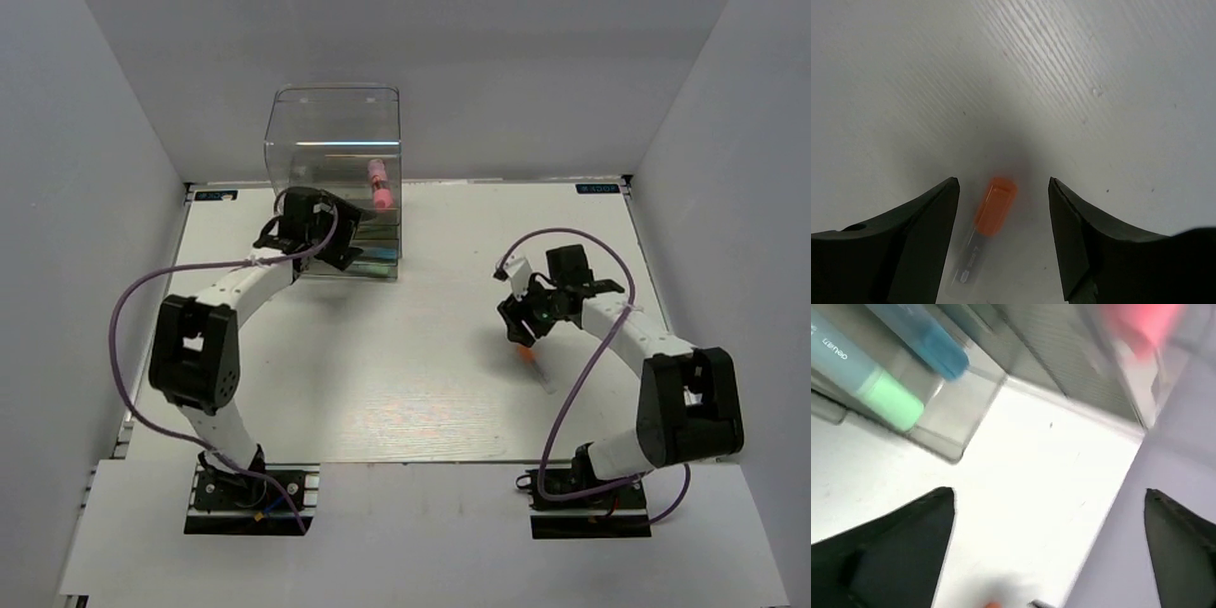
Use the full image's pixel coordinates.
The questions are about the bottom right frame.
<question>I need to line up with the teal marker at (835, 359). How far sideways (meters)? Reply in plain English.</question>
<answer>The left/right displacement of the teal marker at (835, 359) relative to the tool tip is 0.110 m to the left.</answer>
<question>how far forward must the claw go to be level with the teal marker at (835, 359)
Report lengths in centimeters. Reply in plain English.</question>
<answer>The gripper's remaining advance to be level with the teal marker at (835, 359) is 7.3 cm.</answer>
